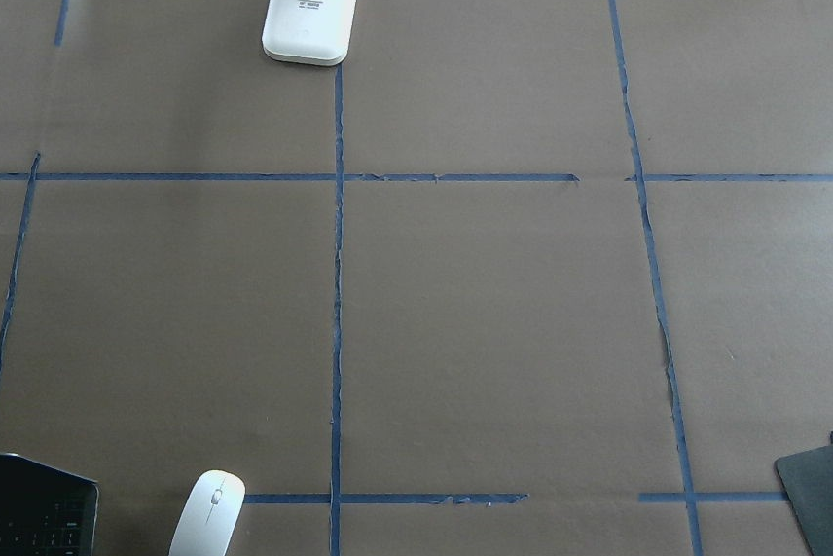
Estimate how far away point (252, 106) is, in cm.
93.5
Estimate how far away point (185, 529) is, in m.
0.719
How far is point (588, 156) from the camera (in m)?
0.910
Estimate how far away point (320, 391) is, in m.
0.796
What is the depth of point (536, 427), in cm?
78.9
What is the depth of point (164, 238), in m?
0.864
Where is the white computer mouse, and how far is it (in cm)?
(213, 505), 73.2 cm
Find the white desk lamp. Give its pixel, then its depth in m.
(308, 19), 0.963 m
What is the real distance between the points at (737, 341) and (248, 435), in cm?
59.5
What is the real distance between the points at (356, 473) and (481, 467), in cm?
14.1
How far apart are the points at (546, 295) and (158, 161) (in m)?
0.531
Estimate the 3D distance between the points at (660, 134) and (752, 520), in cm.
49.1
